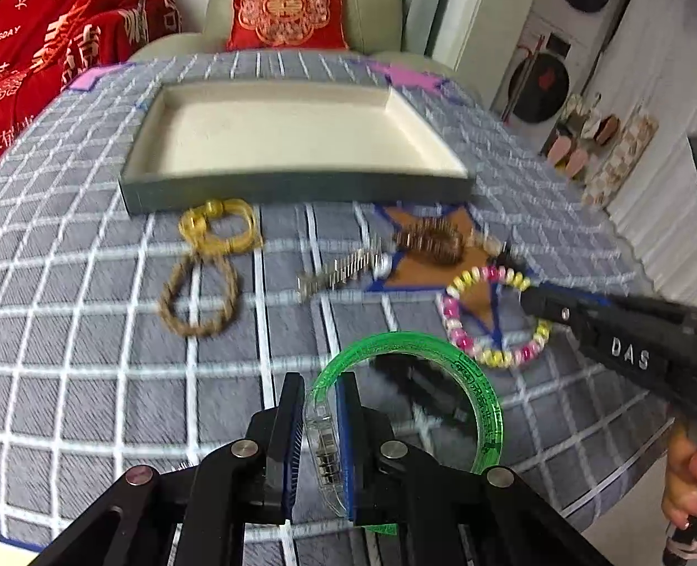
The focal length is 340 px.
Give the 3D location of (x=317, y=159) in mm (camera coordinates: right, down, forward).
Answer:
(-27, -114, 301)

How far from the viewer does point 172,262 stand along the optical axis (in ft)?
0.656

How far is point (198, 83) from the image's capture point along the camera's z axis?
323 millimetres

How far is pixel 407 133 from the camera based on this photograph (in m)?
0.381

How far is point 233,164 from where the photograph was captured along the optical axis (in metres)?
0.272

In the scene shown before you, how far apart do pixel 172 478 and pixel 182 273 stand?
15.7cm

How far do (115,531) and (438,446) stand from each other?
0.160 metres

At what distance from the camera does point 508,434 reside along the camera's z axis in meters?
0.177

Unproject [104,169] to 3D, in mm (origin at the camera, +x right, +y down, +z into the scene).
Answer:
(-222, -108, 245)

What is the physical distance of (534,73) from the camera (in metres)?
1.432

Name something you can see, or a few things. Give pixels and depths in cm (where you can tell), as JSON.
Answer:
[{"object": "green bangle", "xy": [479, 387]}, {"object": "empty grey tray", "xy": [295, 190], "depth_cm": 24.6}, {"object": "braided brown bracelet", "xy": [201, 299]}, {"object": "yellow cord bracelet", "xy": [220, 232]}]

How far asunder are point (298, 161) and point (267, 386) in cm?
20.6

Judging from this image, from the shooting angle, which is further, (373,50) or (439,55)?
(439,55)

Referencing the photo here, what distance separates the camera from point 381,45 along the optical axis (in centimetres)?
111.5

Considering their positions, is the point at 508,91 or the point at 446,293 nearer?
the point at 446,293

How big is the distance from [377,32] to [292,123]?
1.108 metres

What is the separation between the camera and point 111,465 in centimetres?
11.9

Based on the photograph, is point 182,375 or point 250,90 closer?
point 182,375
